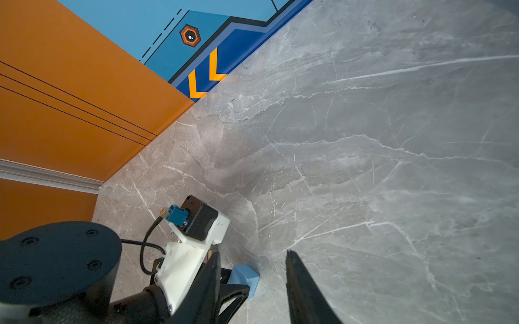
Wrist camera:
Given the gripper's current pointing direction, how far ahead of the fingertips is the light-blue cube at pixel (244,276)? Roughly 90 mm.
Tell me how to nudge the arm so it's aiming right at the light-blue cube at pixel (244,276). Left 11 mm and down 157 mm.
